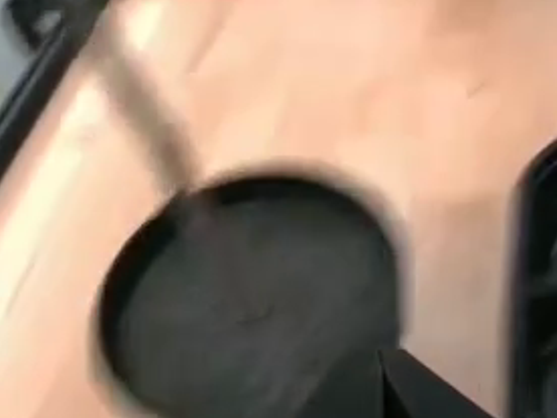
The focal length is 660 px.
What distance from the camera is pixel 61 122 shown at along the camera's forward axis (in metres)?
0.532

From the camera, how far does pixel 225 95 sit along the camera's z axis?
1.634 ft

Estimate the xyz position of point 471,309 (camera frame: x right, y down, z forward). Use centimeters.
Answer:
(9.8, 5.1, 32.2)

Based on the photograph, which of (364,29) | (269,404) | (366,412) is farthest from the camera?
(364,29)

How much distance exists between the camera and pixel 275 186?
0.282 meters

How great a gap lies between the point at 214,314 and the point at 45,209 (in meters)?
0.255

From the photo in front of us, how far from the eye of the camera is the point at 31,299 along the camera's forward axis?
41.0 centimetres

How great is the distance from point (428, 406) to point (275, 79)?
433mm

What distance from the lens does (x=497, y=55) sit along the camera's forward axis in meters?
0.447

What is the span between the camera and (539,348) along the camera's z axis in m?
0.282

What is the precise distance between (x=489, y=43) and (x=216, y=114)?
19.9 centimetres

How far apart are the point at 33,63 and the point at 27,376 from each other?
0.992ft

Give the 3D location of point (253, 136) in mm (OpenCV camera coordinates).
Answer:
(-16, -49, 459)

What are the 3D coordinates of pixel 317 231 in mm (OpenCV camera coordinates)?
(17, 10, 269)

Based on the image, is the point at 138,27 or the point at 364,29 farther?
the point at 138,27

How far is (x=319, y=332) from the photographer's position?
23.5 cm

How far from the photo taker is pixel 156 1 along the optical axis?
2.036ft

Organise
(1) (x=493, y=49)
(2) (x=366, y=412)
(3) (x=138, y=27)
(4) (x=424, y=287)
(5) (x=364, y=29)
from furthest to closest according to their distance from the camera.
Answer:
(3) (x=138, y=27), (5) (x=364, y=29), (1) (x=493, y=49), (4) (x=424, y=287), (2) (x=366, y=412)

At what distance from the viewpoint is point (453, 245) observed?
0.353m

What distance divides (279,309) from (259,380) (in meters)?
0.031

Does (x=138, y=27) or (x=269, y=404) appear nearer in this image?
(x=269, y=404)

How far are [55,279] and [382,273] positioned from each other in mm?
249
